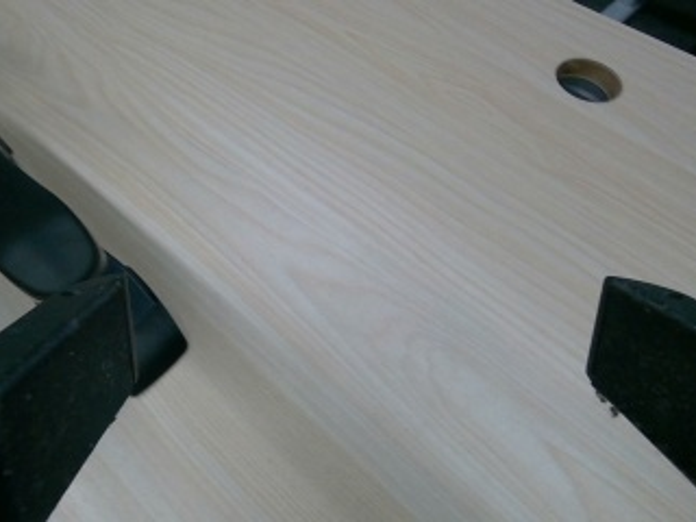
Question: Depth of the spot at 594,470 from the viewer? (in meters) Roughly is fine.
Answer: 0.23 meters

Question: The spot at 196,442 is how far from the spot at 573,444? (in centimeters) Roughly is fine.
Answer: 18 centimeters

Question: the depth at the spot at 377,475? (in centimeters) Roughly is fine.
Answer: 22 centimeters

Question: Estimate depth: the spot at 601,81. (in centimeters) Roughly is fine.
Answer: 37 centimeters

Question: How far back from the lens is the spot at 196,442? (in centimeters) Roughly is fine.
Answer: 22 centimeters

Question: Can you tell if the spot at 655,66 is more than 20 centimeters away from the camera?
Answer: Yes

